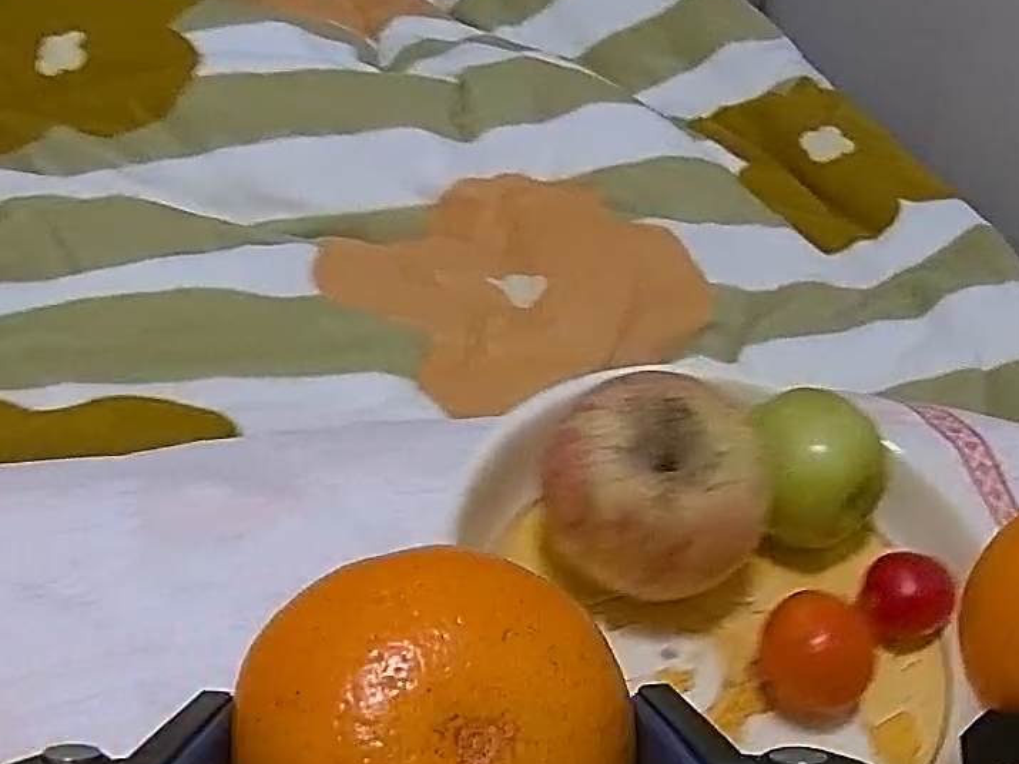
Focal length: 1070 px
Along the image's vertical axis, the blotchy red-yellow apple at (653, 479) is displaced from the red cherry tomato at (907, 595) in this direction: up.
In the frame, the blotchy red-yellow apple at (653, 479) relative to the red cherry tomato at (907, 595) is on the left.
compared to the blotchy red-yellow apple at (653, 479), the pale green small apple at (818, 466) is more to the right in this shot.
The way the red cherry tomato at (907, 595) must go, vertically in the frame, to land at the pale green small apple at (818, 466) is up.
